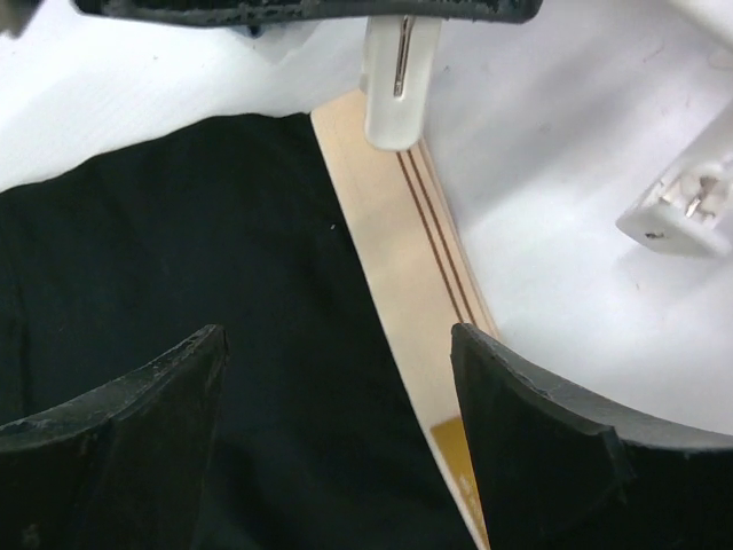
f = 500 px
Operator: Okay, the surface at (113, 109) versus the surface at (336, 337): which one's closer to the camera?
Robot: The surface at (336, 337)
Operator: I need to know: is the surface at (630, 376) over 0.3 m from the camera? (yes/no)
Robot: No
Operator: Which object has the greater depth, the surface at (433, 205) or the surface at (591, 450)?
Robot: The surface at (433, 205)
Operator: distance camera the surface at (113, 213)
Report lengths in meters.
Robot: 0.21 m
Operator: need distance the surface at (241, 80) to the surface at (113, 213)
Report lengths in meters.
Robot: 0.08 m
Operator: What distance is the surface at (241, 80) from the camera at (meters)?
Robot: 0.21 m
